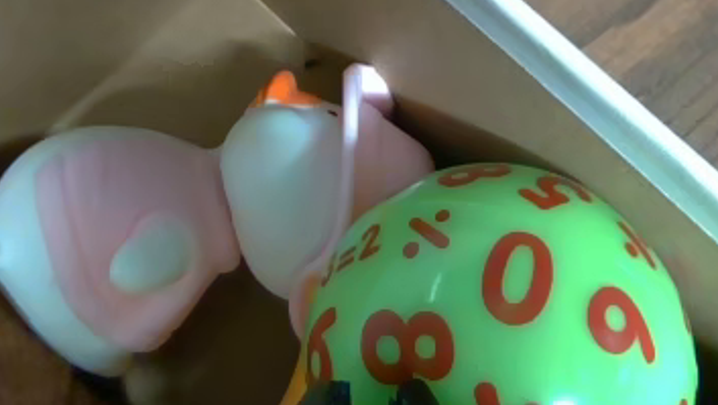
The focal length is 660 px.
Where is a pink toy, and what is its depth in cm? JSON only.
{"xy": [125, 214], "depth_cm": 13.2}
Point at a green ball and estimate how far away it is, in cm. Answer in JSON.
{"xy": [497, 294], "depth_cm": 9.0}
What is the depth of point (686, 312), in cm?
11.1
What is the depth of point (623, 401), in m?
0.089
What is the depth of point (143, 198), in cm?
13.4
